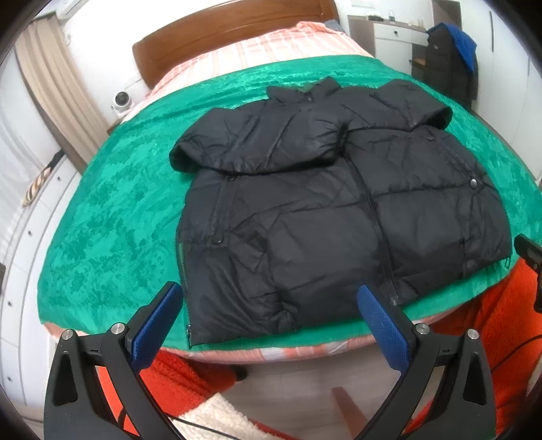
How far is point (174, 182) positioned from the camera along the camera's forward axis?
41.0 cm

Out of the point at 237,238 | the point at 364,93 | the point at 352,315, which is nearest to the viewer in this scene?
the point at 352,315

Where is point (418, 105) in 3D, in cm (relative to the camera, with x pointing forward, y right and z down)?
(28.2, 29.3, -23.1)

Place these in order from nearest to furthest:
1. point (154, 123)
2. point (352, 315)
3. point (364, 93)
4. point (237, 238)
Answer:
point (352, 315), point (237, 238), point (364, 93), point (154, 123)

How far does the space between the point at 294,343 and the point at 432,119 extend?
43.2 centimetres

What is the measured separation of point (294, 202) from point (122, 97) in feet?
7.13

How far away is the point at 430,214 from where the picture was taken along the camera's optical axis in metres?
0.19

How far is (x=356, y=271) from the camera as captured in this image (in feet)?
0.62

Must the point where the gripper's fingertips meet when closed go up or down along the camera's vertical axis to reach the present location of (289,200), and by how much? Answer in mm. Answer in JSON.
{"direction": "up", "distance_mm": 63}

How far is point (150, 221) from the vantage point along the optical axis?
360 mm

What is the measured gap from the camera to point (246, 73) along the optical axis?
83.1 centimetres

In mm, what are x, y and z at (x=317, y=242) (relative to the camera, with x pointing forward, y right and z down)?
(209, 50, 19)

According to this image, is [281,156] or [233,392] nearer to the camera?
[281,156]

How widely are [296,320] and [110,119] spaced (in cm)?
256.4

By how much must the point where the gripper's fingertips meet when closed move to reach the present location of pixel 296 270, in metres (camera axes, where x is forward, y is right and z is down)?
(0.072, 0.027, 0.011)

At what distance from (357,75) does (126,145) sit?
908 mm

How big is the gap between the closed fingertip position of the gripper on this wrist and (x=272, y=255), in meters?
0.09

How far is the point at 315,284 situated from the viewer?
0.19 meters

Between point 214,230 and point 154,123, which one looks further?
point 154,123

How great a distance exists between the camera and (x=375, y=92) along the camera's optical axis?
0.36 meters

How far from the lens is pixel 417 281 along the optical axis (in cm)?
17.8

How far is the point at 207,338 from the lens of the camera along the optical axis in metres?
0.20

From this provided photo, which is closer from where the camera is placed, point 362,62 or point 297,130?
point 297,130

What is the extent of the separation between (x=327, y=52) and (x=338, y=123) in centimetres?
114.0

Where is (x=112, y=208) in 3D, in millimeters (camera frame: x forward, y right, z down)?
(434, -404, -40)

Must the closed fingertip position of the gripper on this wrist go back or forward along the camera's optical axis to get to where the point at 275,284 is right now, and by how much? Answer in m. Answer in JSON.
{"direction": "forward", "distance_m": 0.076}

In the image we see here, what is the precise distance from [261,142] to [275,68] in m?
0.76
